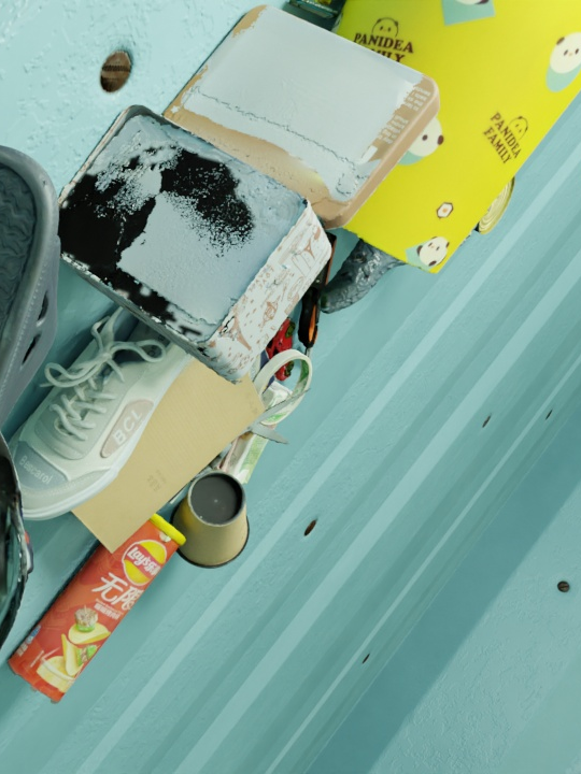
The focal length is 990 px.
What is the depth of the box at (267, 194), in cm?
71.7
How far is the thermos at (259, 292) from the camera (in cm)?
84.0
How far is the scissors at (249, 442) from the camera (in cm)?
101.4
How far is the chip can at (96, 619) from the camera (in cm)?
102.9
